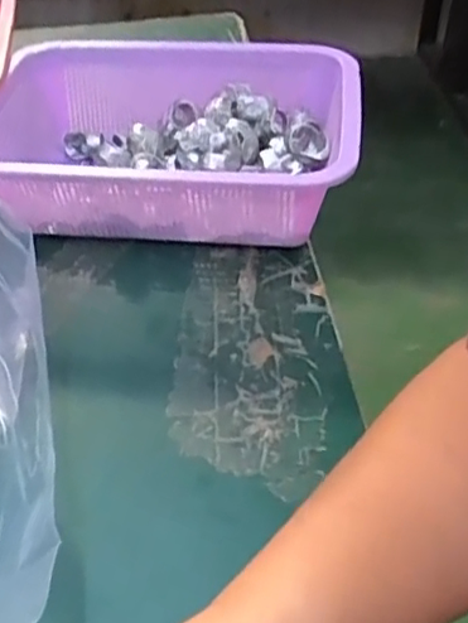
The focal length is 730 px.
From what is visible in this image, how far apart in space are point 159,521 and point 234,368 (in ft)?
0.348

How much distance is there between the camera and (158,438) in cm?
38.4

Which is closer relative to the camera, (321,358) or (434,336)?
(321,358)

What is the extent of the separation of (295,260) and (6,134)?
22.5 cm

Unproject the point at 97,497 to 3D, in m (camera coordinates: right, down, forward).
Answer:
(-0.067, 0.092, 0.353)

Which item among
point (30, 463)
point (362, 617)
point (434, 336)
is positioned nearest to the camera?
point (362, 617)

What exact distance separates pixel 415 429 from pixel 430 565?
0.180ft

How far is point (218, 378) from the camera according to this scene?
0.413 metres

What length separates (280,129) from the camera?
0.522 metres

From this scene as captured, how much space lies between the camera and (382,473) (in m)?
0.280

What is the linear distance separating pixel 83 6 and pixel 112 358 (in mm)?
1619

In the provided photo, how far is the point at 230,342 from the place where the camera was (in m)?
0.432

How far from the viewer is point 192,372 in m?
0.415

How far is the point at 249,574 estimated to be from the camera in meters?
0.238

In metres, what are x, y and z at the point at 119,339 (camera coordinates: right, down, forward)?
(-0.070, 0.017, 0.438)

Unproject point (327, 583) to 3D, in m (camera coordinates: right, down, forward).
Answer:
(0.029, 0.086, 0.228)

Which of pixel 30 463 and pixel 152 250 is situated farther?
pixel 152 250

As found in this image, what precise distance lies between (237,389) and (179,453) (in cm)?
5.2

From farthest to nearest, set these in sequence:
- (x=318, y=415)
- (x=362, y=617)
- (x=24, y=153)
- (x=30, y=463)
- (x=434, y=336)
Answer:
(x=434, y=336) > (x=24, y=153) > (x=318, y=415) > (x=30, y=463) > (x=362, y=617)

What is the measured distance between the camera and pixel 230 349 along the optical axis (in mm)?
430

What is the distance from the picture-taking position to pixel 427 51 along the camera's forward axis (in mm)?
2237

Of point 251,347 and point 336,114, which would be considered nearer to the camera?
point 251,347

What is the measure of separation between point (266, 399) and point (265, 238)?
0.426ft
